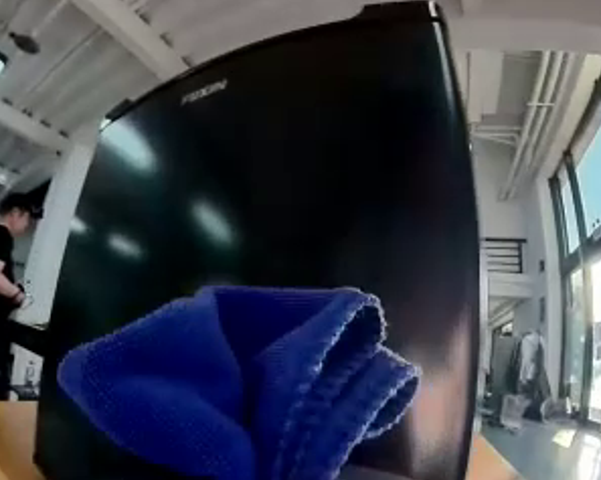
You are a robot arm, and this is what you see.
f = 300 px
Which is more close to camera, pixel (179, 292) or pixel (3, 191)?
Answer: pixel (179, 292)
When you look at this photo, can you tell me which of the two, pixel (235, 217) or pixel (67, 126), is positioned farther away from the camera that took it?
Answer: pixel (67, 126)
How far away from the viewer does pixel (43, 171) sit?
Answer: 3.11 metres
Camera-to-pixel (442, 296) range?
Answer: 0.14 metres
Tell me how far it is between pixel (179, 292) and pixel (235, 217).
Answer: 0.07 metres
Estimate, in the real 3D scene, the distance from pixel (17, 213) to pixel (67, 126).
Answer: 1.89 metres
